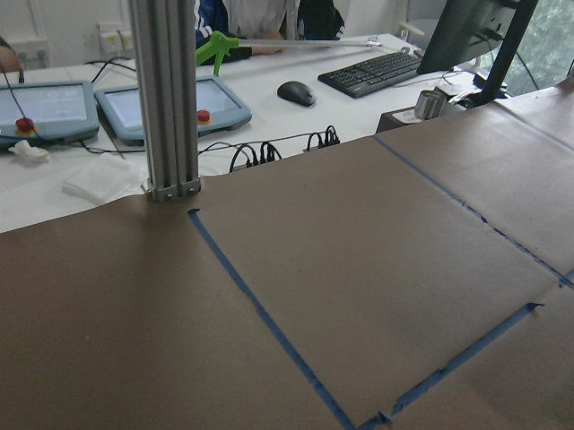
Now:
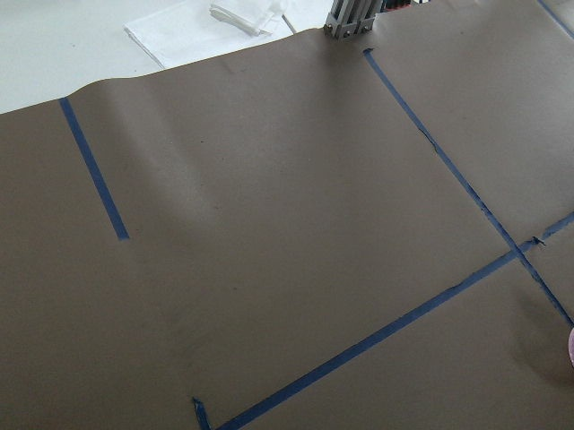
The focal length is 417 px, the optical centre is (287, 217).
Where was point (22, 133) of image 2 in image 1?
out of view
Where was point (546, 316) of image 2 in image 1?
out of view
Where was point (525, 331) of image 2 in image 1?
out of view
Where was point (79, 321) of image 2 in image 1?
out of view
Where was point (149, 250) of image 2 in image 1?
out of view
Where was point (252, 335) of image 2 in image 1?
out of view
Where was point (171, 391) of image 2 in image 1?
out of view
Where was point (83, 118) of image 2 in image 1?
out of view
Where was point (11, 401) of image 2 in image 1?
out of view
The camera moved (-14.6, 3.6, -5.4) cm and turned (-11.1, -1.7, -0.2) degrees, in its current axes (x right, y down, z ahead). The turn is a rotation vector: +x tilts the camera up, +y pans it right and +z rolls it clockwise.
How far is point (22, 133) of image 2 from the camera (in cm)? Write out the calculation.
Same point in image 1: out of view, so can't triangulate
Estimated depth ~ 45.3 cm
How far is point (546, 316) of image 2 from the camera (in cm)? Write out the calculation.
Same point in image 1: out of view, so can't triangulate
Estimated depth ~ 47.3 cm
